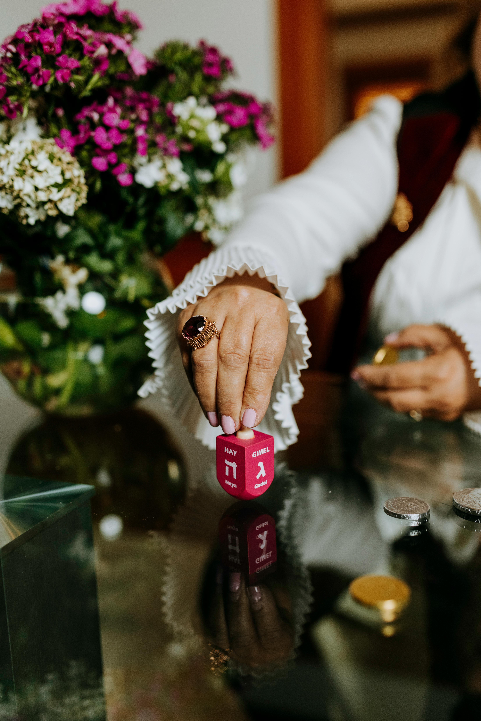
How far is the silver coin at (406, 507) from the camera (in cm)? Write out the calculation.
Endpoints: (383, 505), (429, 510)
Physical span ≈ 3.6 cm
Span in pixels = √((429 − 383)² + (510 − 505)²) = 46 px
Focal length ≈ 520 px
Distance = focal length × physical span ÷ span in pixels = 520 × 3.6 ÷ 46 = 40.7 cm
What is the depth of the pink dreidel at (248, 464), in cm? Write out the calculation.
Endpoints: (255, 430), (255, 497)
Physical span ≈ 5.0 cm
Span in pixels = 497 − 430 = 67 px
Distance = focal length × physical span ÷ span in pixels = 520 × 5.0 ÷ 67 = 38.8 cm
